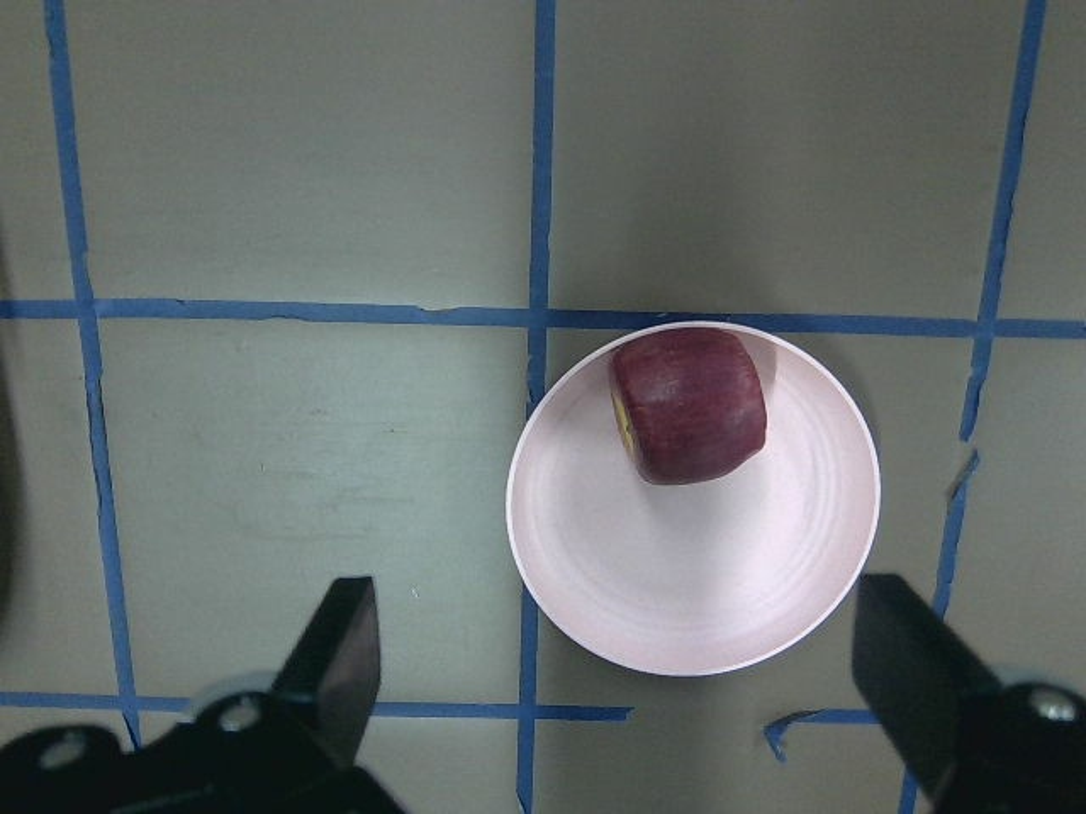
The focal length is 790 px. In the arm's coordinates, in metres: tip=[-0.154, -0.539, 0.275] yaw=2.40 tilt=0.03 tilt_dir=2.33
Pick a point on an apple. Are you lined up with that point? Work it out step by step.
Apple: at (688, 399)
Spot straight below the gripper: (577, 380)
Offset right in the image ≈ 0.048 m
Offset up in the image ≈ -0.001 m
Image right, in the arm's axes = (cos(yaw), sin(yaw)) = (cos(2.40), sin(2.40)) = (-0.737, 0.675)
Image up, in the arm's axes = (-sin(yaw), cos(yaw)) = (-0.675, -0.737)
Move = offset right · image right + offset up · image up = 0.048 · (-0.737, 0.675) + (-0.001) · (-0.675, -0.737) = (-0.035, 0.033) m
Goal = tip + move = (-0.154, -0.539) + (-0.035, 0.033) = (-0.189, -0.506) m
Distance to move = √((-0.035)² + 0.033²) = 0.048 m
Lined up (within 0.02 m)? 0.048 ≥ 0.02, so no
